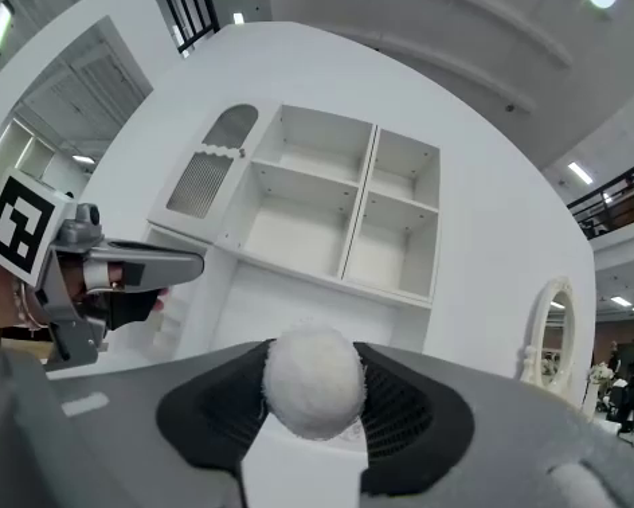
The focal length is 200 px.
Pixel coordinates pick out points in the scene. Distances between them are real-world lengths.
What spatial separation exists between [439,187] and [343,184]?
34.6cm

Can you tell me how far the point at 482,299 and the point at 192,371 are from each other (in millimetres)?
1064

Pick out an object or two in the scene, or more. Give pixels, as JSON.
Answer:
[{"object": "small white fuzzy ball", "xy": [312, 382]}]

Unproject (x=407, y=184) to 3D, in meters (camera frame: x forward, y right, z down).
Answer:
(0.882, 0.429, -0.324)

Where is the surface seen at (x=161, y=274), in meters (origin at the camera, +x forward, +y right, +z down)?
(0.139, -0.124, 0.018)

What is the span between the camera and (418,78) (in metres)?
1.098

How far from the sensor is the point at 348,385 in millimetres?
90

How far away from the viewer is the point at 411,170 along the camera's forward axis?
83.2cm

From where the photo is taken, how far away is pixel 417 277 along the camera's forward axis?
25.69 inches

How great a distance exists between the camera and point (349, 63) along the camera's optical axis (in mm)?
1091

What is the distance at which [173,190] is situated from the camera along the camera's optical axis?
0.598 m

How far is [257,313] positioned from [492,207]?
1.257m

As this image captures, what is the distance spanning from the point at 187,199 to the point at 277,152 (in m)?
0.450

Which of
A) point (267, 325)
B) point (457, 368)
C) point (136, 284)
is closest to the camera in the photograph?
point (457, 368)

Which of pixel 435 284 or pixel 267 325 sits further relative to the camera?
pixel 267 325

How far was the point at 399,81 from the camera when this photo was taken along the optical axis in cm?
106.7

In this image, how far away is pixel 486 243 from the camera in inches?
32.12

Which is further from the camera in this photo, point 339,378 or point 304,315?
point 304,315
